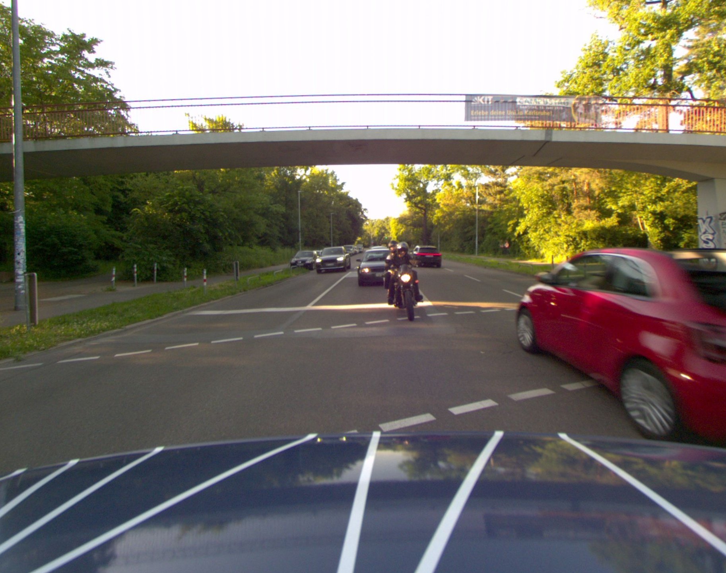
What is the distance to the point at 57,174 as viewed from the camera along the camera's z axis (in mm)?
15486

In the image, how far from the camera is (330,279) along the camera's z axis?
18767 millimetres

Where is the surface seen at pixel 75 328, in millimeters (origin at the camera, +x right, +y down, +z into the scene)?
(-6175, 865, 8191)

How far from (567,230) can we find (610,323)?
1001 inches

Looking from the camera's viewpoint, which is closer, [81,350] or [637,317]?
[637,317]

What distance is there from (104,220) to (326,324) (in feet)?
97.2

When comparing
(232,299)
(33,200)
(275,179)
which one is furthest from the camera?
(275,179)

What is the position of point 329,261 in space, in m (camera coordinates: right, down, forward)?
(-2.00, -1.57, 22.53)

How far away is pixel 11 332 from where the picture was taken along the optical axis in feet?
26.9

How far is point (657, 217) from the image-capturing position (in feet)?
72.5

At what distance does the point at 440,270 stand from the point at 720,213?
512 inches

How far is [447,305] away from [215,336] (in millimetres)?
5692

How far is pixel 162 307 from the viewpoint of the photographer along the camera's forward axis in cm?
1091

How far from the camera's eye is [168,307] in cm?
1072

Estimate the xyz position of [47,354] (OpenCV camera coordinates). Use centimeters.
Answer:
(-536, 112, 654)

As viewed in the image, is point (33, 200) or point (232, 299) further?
point (33, 200)

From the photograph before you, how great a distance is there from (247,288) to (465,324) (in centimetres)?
1041

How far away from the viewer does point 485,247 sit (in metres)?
43.5

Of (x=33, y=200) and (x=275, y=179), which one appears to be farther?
(x=275, y=179)

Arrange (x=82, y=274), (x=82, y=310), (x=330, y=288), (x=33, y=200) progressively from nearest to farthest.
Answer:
(x=82, y=310)
(x=330, y=288)
(x=82, y=274)
(x=33, y=200)

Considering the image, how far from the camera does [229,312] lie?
1048cm

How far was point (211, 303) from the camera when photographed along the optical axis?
1173 cm

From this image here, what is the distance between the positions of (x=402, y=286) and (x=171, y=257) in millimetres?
15000
